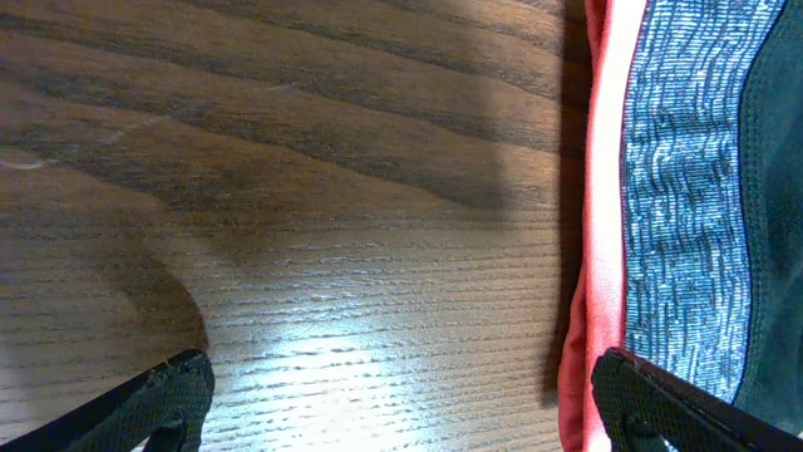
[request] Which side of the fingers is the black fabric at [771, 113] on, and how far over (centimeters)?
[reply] For the black fabric at [771, 113]: 12.9 cm right.
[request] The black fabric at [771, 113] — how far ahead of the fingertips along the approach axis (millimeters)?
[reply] 75 mm ahead.
